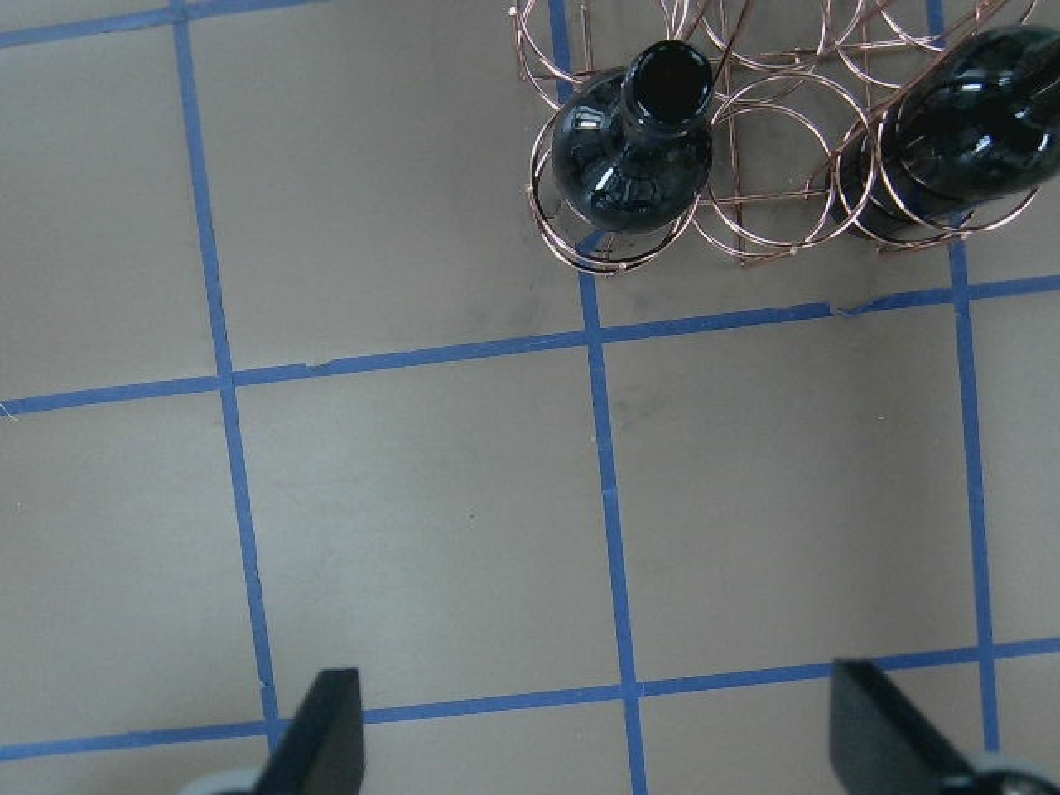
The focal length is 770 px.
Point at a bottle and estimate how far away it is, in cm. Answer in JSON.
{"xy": [608, 181], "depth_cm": 31.9}
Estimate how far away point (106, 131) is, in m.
0.50
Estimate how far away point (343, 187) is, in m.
0.50
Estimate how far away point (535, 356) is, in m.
0.50
